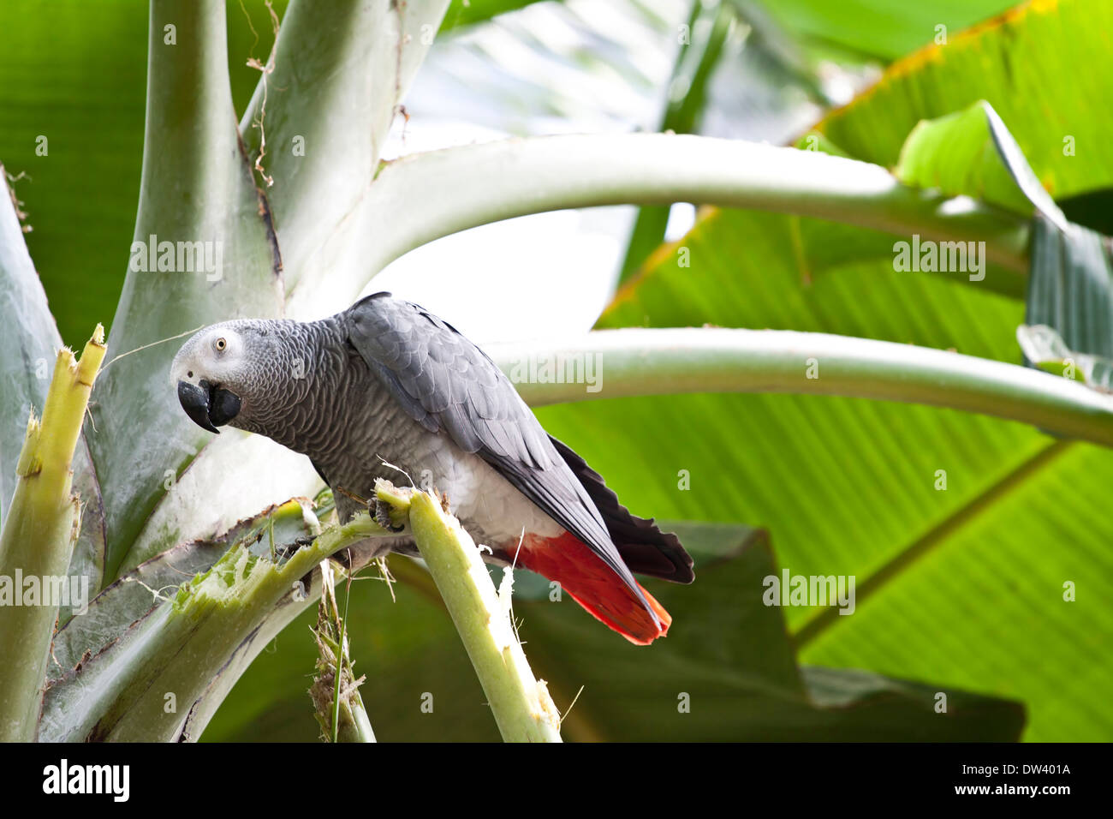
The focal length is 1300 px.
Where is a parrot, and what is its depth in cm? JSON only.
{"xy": [437, 434], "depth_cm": 77.2}
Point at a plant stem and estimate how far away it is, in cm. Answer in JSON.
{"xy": [655, 178], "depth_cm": 76.2}
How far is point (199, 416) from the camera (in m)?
0.67
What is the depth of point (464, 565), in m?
0.51
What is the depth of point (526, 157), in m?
0.74
